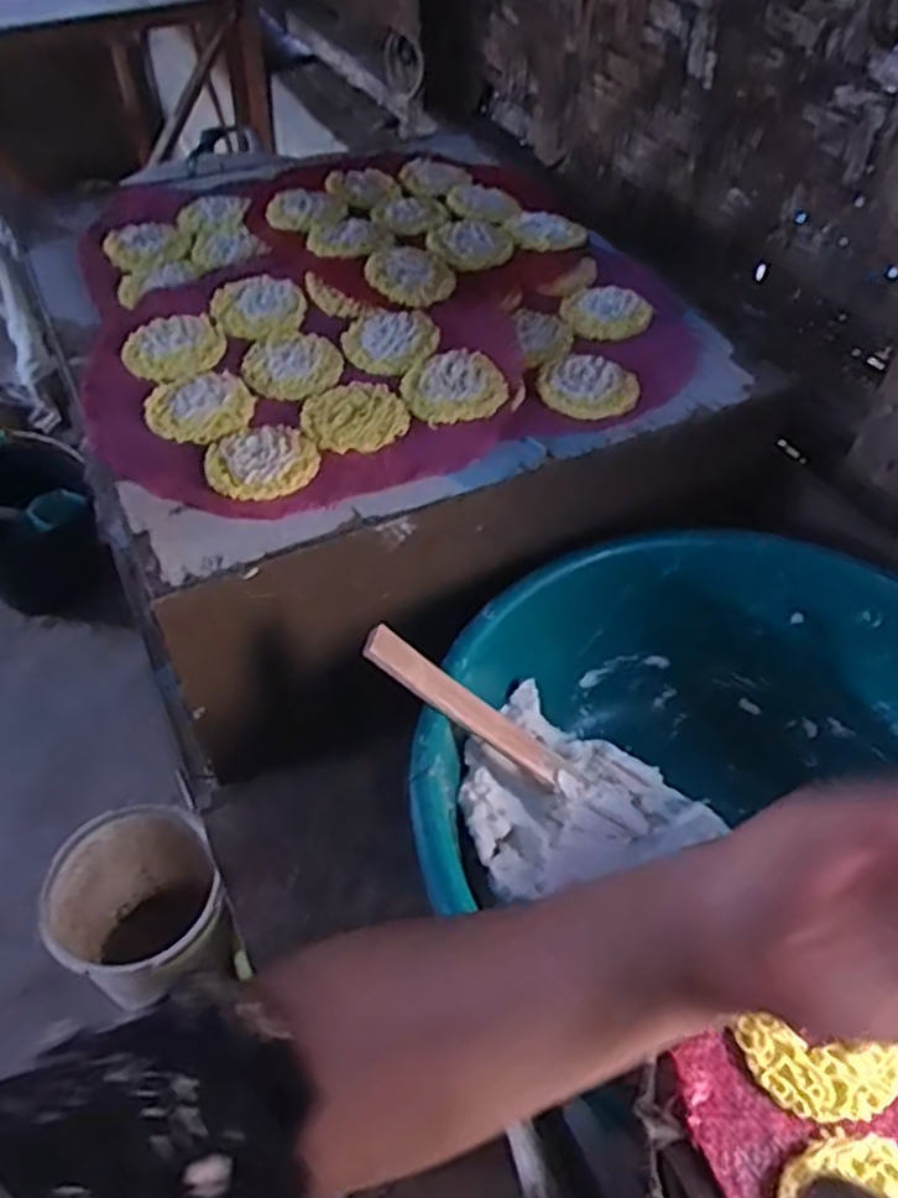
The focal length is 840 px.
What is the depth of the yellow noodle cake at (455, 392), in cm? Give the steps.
Opposite edges: (399, 387), (508, 387)
Real size ≈ 8.4 cm
Apparent size = 508 - 399 = 109 px
Depth = focal length × real size / apparent size = 840 × 8.4 / 109 = 64.7 cm
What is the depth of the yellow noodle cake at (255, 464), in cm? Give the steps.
Opposite edges: (204, 475), (321, 455)
Real size ≈ 8.4 cm
Apparent size = √((321 - 204)² + (475 - 455)²) = 119 px
Depth = focal length × real size / apparent size = 840 × 8.4 / 119 = 59.3 cm
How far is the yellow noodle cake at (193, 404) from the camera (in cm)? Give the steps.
Opposite edges: (146, 425), (254, 397)
Real size ≈ 8.4 cm
Apparent size = √((254 - 146)² + (425 - 397)²) = 112 px
Depth = focal length × real size / apparent size = 840 × 8.4 / 112 = 63.0 cm
